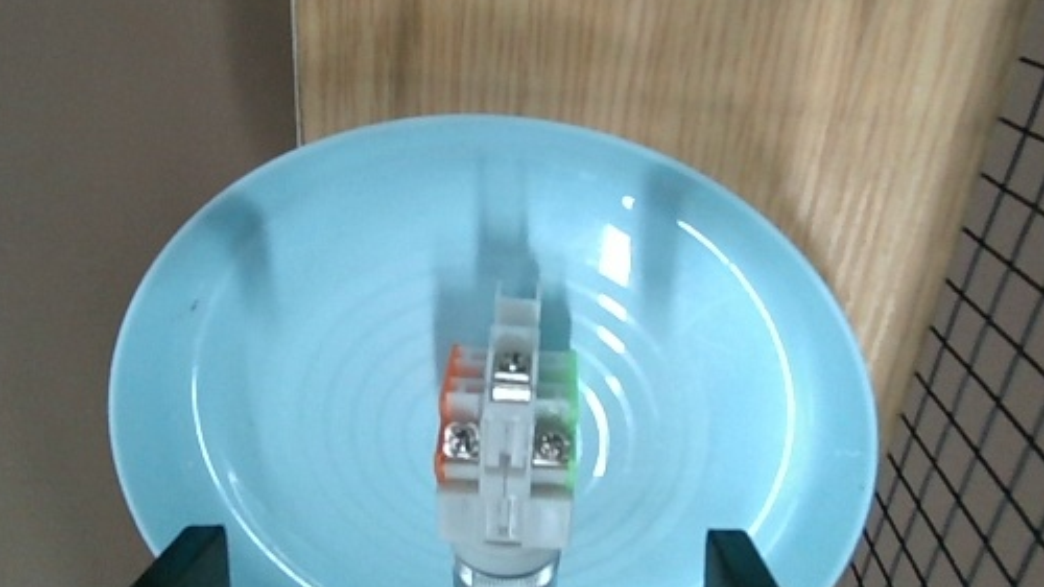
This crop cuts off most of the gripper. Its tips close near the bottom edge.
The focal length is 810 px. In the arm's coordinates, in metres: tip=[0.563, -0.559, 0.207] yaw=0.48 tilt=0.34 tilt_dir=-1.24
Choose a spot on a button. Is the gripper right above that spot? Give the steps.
Button: at (508, 458)
Going straight down, the gripper lands at: (473, 528)
Error right in the image ≈ 0.008 m
Error up in the image ≈ 0.020 m
Image right, in the arm's axes = (cos(yaw), sin(yaw)) = (cos(0.48), sin(0.48)) = (0.887, 0.462)
Image up, in the arm's axes = (-sin(yaw), cos(yaw)) = (-0.462, 0.887)
Move = error right · image right + error up · image up = 0.008 · (0.887, 0.462) + 0.020 · (-0.462, 0.887) = (-0.002, 0.021) m
Target = tip + move = (0.563, -0.559) + (-0.002, 0.021) = (0.561, -0.538) m
Length of the move = √((-0.002)² + 0.021²) = 0.021 m
Lined up (within 0.02 m)? 0.021 ≥ 0.02, so no
